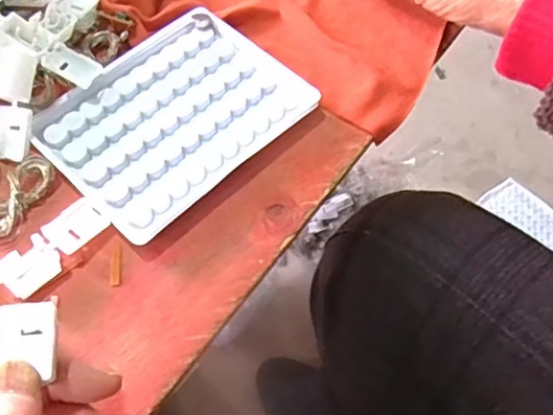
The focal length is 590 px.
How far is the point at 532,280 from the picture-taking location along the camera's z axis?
1.094ft

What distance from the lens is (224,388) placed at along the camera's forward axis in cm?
75.6

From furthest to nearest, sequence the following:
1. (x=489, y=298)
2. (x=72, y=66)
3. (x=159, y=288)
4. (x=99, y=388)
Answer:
1. (x=489, y=298)
2. (x=72, y=66)
3. (x=159, y=288)
4. (x=99, y=388)

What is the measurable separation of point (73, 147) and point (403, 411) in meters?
0.244

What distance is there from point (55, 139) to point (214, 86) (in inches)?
3.50

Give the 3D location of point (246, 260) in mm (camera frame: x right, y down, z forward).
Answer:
(-14, 25, 276)

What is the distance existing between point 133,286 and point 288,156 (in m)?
0.105

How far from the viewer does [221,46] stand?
0.331 metres

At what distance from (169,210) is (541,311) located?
7.97 inches

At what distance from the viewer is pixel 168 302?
0.261 m

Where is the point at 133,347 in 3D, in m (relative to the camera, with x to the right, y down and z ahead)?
(-0.062, 0.061, 0.248)

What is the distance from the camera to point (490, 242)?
1.110ft

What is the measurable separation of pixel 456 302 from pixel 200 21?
209 millimetres

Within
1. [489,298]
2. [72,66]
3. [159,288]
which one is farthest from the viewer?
[489,298]

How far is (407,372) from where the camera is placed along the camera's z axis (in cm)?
33.9

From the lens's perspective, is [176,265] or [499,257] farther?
[499,257]

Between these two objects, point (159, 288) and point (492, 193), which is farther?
point (492, 193)

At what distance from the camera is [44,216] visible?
27.6cm

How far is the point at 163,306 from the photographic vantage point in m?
0.260

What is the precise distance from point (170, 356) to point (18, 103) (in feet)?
0.475

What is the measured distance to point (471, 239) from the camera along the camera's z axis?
13.30 inches

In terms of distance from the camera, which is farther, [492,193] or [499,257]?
[492,193]

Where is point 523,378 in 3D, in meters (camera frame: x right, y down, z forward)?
(0.126, 0.088, 0.322)
